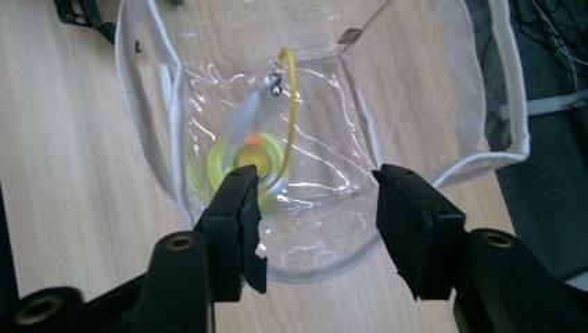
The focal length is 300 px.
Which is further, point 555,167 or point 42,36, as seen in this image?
point 555,167

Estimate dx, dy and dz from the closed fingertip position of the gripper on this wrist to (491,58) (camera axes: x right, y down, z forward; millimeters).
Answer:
(143, -89, 117)

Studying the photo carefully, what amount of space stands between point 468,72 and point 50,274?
0.433 metres

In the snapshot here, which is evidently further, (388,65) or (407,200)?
(388,65)

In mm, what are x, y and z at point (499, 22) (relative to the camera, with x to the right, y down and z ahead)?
(149, -104, 216)

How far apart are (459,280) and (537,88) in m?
1.700

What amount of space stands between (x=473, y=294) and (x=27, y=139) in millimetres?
402

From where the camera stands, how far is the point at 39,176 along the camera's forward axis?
30.6cm

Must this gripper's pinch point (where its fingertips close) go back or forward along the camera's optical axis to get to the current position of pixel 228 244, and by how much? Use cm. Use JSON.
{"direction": "back", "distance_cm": 4.0}

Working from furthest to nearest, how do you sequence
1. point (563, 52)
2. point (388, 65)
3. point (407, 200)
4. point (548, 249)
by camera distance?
point (563, 52) → point (548, 249) → point (388, 65) → point (407, 200)

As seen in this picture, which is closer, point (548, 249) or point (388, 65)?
point (388, 65)

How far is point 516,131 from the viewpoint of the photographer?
20.5 cm

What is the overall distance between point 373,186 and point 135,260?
0.292 m

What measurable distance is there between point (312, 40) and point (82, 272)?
379 mm

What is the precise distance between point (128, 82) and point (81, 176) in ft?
0.650

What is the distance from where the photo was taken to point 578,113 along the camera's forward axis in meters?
1.387

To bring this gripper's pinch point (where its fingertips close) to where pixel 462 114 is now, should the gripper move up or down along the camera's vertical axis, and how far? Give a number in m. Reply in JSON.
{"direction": "up", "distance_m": 0.051}

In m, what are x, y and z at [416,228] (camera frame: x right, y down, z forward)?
(0.031, 0.015, 0.075)

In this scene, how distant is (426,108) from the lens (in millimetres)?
433

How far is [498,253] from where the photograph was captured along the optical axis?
0.062 metres

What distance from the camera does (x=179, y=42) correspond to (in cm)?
37.1

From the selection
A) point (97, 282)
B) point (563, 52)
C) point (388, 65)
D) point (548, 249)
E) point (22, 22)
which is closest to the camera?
point (97, 282)

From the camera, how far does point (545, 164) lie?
50.89 inches

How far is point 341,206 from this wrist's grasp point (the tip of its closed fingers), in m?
0.277

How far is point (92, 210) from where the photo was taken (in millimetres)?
313

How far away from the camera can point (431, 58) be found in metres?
0.449

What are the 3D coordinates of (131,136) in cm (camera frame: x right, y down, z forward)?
(-18.1, -3.3, 33.4)
